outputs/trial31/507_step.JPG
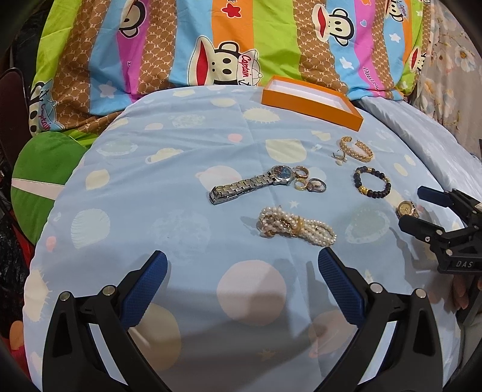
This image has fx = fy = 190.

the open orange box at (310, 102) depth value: 29.6 cm
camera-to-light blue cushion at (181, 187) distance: 16.9 cm
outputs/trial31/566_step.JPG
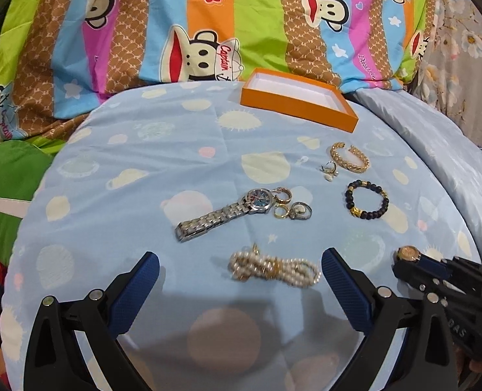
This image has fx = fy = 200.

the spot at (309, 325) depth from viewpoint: 11.1 cm
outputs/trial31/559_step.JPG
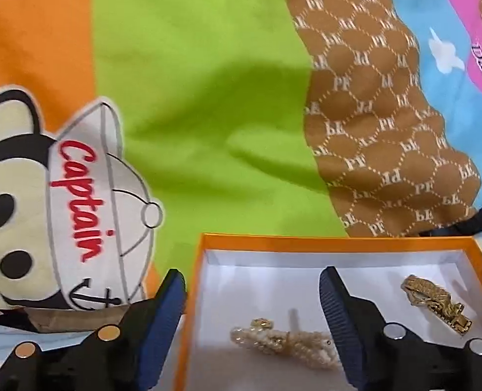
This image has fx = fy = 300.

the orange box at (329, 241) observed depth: 18.9 cm
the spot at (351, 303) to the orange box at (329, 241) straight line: 10.1 cm
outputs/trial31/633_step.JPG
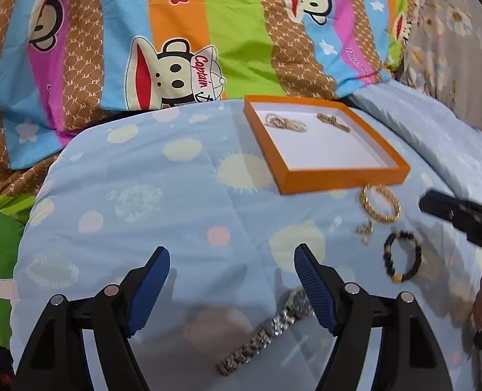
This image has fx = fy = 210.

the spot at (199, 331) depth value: 11.7 cm
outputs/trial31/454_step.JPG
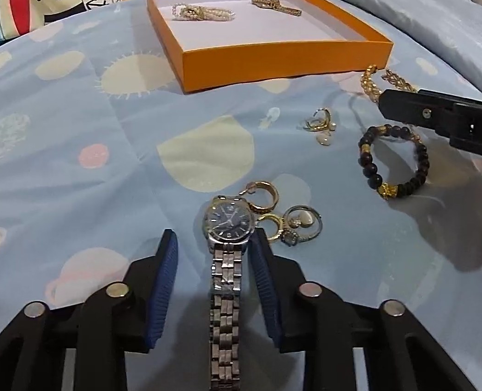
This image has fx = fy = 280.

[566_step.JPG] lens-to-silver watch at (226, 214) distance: 16.3 cm
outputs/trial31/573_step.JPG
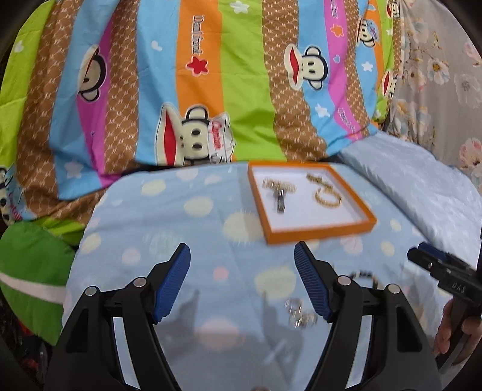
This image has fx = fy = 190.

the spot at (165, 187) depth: 34.5 cm
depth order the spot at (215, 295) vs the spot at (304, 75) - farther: the spot at (304, 75)
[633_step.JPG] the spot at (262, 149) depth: 25.9 cm
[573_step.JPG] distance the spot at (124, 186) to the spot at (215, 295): 29.7 cm
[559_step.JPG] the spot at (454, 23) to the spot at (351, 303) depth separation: 18.2 cm
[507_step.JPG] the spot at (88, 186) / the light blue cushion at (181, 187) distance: 11.7 cm
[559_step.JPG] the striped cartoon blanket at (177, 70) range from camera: 18.2 cm
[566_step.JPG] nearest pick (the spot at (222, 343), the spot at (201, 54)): the spot at (222, 343)
